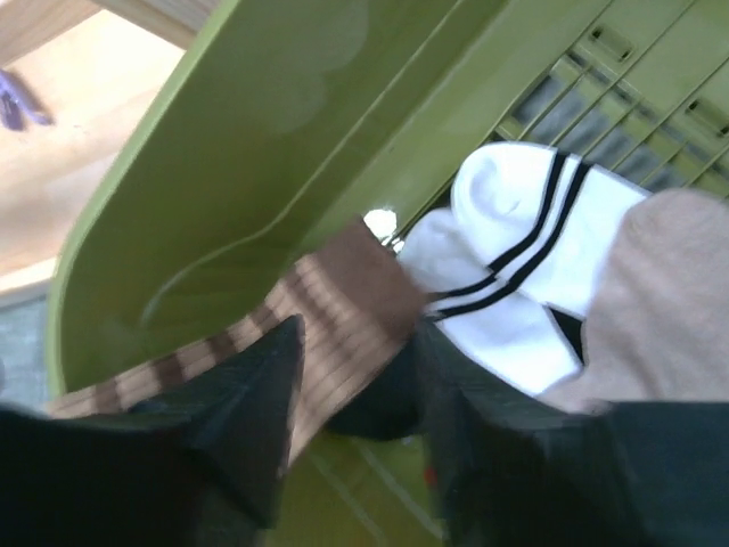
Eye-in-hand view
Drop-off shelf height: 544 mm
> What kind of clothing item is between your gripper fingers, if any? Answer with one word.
Sock
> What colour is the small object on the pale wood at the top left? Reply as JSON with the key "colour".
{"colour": "purple"}
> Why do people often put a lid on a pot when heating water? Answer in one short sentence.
A lid traps heat so the water boils faster.
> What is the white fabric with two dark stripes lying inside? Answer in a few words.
a green plastic bin
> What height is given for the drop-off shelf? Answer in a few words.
544 mm
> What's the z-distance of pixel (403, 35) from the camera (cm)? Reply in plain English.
21.4 centimetres or so.
